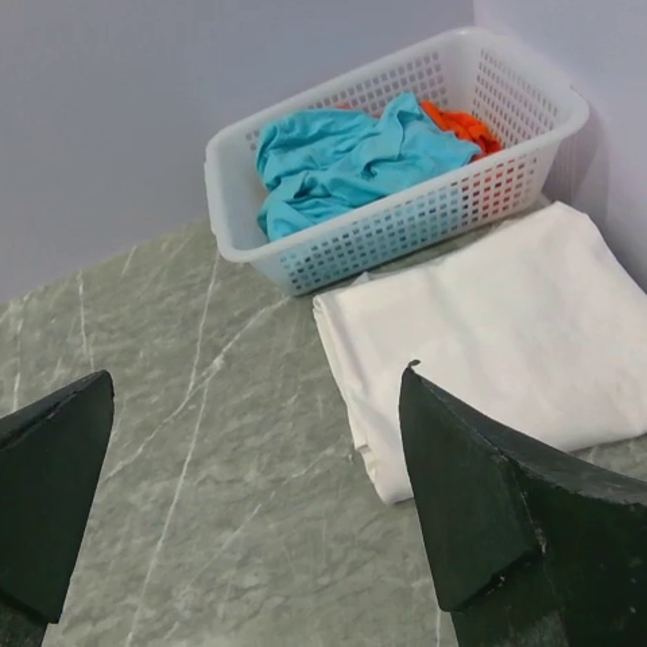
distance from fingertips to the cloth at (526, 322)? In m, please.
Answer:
0.351 metres
